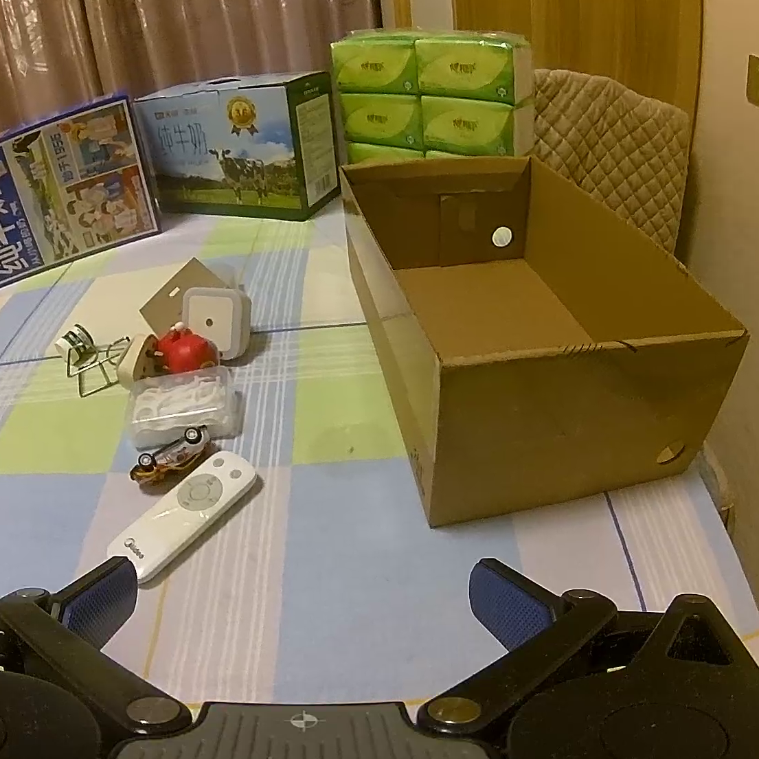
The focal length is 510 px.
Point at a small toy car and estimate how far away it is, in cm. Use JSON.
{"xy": [184, 452], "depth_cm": 35.6}
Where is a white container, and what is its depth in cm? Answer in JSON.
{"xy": [172, 402], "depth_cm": 39.7}
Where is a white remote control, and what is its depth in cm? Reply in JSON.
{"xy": [222, 480], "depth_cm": 34.4}
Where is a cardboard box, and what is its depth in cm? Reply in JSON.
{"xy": [562, 363], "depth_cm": 22.5}
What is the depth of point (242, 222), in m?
0.686
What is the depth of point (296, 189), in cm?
62.4
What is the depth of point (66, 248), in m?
0.663
